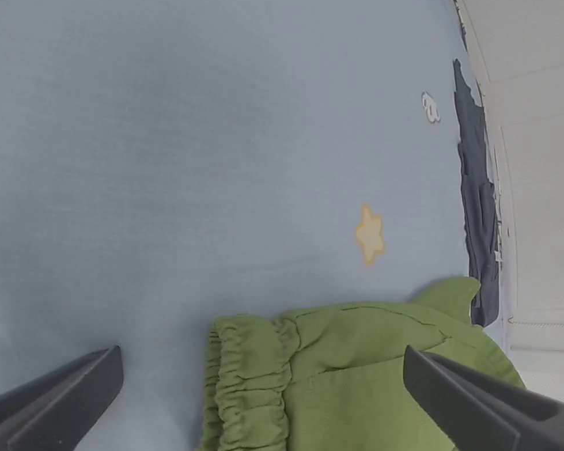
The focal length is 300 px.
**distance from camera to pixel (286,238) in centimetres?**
13.8 centimetres.

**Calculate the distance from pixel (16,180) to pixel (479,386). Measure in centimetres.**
13.8 centimetres.

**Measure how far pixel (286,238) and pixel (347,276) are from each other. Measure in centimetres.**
5.5 centimetres.

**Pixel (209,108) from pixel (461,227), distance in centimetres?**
39.5 centimetres.

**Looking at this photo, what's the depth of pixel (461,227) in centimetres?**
38.5 centimetres.

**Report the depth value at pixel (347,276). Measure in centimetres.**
17.1 centimetres.

